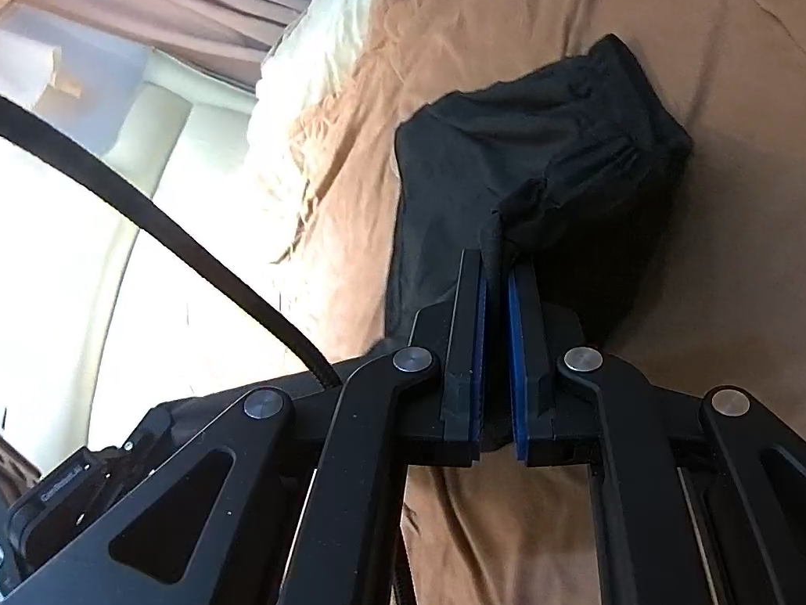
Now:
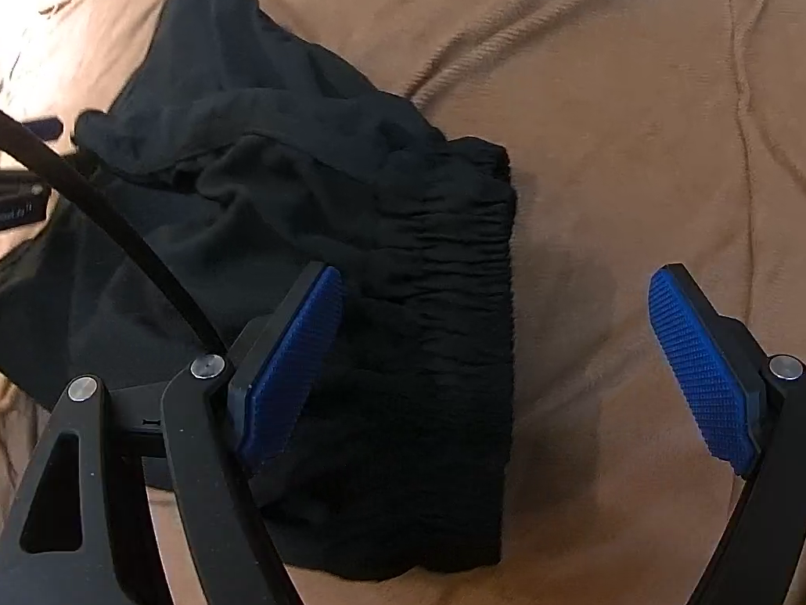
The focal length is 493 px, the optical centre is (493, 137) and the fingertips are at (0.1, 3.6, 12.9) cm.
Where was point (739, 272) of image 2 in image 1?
out of view
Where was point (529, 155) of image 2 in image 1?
[627, 32]
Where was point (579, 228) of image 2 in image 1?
[666, 35]
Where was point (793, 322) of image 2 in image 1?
out of view
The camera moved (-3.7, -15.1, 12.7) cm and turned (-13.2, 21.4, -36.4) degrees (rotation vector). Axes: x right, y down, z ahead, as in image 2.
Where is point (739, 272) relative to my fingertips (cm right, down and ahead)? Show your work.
Same point in image 1: out of view, so can't triangulate
Depth by eye ≈ 21.3 cm
Right of the camera ≈ 12.0 cm
Down from the camera ≈ 6.6 cm
From the fingertips = (right, down, depth) − fingertips = (12.0, 6.6, 21.3) − (0.1, 3.6, 12.9) = (11.9, 3.0, 8.4) cm
Between the fingers? no
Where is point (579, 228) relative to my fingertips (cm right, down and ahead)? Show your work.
Same point in image 1: (666, 35)
Lens distortion: small
Without the rotation = (666, 35) rotated by (13.2, -21.4, 36.4) degrees = (550, -4)
Disparity in y = -4 − 228 = -232 px
Pixels from centre = -4 − 137 = -141 px
Depth = (focal length × move down − pixels from centre × move ahead) / disparity = (493 × (-15.1) − (-141) × 12.7) / (-232) = (-7444.3 − (-1790.7)) / (-232) = -5653.6 / (-232) = 24.4 cm
Right of the camera ≈ 4.4 cm
Down from the camera ≈ 4.6 cm
From the fingertips = (right, down, depth) − fingertips = (4.4, 4.6, 24.4) − (0.1, 3.6, 12.9) = (4.3, 1.0, 11.5) cm
Between the fingers? no
